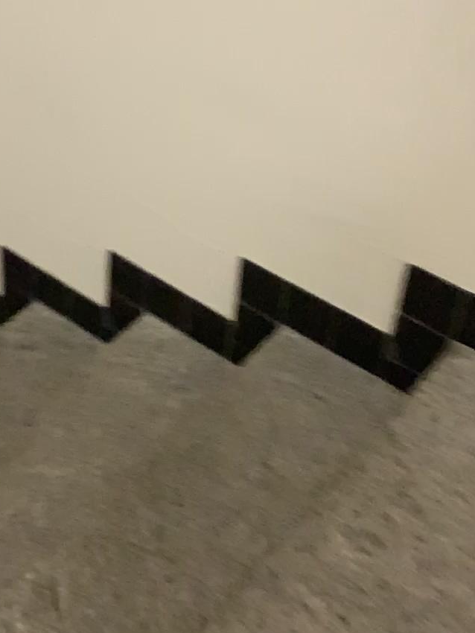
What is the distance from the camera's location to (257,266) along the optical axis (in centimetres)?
204

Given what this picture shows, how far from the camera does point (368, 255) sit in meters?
1.88

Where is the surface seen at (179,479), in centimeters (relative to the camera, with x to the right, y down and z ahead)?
(-9, 25, 184)

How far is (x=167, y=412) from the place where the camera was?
6.76 ft

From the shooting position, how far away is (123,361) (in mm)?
2240

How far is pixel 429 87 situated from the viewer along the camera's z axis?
5.40 feet

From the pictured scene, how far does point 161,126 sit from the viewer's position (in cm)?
200

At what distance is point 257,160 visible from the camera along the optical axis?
1.91 m

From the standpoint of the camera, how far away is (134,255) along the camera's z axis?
2220 millimetres

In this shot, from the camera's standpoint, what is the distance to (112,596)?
1665 millimetres

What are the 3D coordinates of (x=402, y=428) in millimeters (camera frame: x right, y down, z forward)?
(235, 160, 1740)
